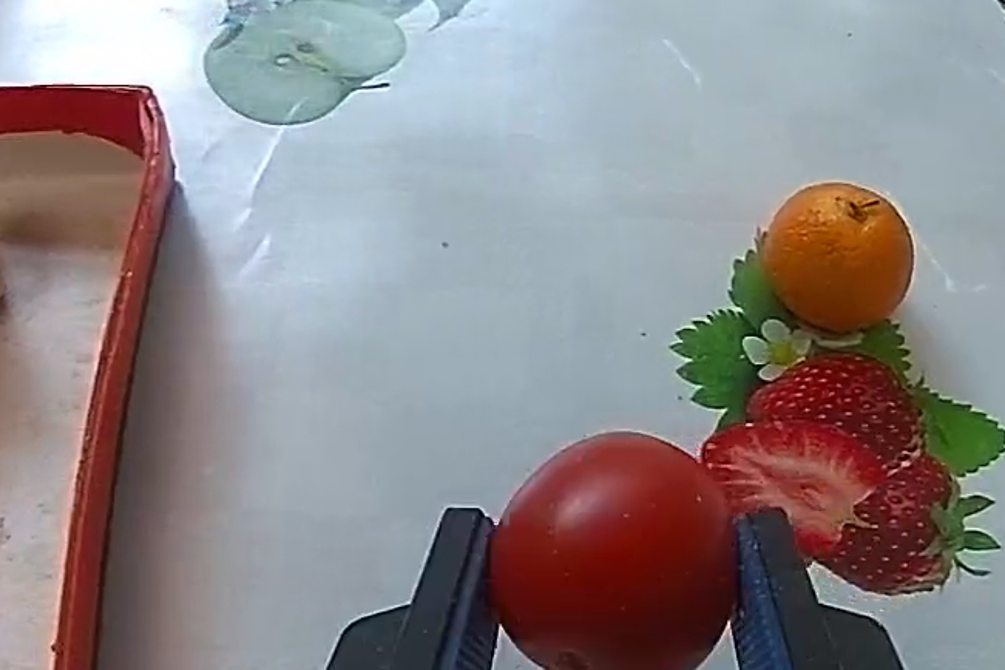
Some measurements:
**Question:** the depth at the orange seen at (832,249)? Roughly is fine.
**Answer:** Around 8 inches.

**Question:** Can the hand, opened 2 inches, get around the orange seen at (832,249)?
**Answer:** Yes.

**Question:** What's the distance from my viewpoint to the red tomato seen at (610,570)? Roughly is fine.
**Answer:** Around 4 inches.

